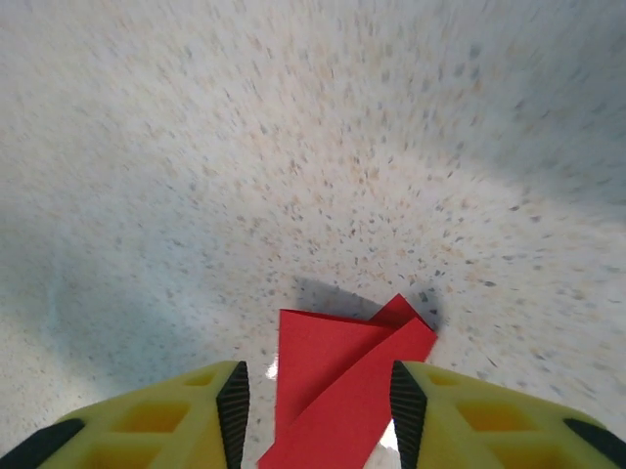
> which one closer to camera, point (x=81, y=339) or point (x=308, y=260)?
point (x=308, y=260)
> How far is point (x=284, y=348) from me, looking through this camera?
0.197 m
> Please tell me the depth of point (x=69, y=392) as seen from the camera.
0.325 m
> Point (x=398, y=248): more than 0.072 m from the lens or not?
yep
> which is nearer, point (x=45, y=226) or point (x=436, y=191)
point (x=436, y=191)
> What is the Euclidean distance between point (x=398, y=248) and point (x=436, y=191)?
0.030 m
